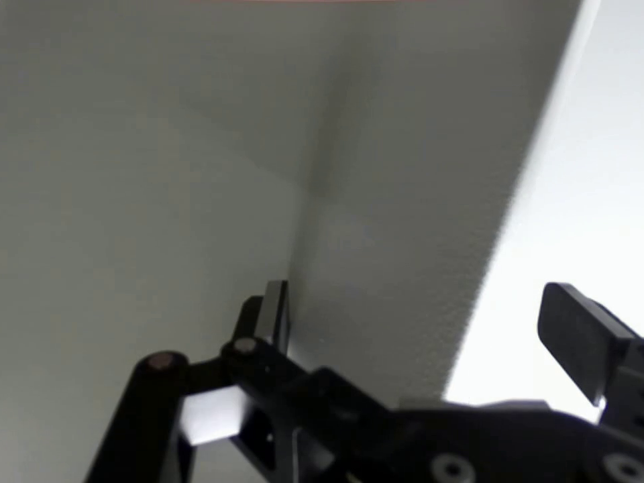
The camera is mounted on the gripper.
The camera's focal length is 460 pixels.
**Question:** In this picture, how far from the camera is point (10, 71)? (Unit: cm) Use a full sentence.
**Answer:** The estimated depth of point (10, 71) from the camera is 47.1 centimetres.

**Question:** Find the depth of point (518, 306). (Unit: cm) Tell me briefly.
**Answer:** Measured from the camera, point (518, 306) is 45.5 centimetres away.

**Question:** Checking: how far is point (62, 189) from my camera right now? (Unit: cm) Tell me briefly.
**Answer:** The image puts point (62, 189) at a depth of 40.5 centimetres.

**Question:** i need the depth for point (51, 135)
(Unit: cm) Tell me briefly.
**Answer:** The camera sees point (51, 135) at a depth of 42.7 centimetres.

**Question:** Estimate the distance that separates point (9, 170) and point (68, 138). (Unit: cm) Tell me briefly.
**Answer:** The distance from point (9, 170) to point (68, 138) is 7.2 centimetres.

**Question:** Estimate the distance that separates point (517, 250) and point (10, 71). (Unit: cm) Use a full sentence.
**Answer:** A string stretched from point (517, 250) to point (10, 71) would measure 54.7 centimetres.

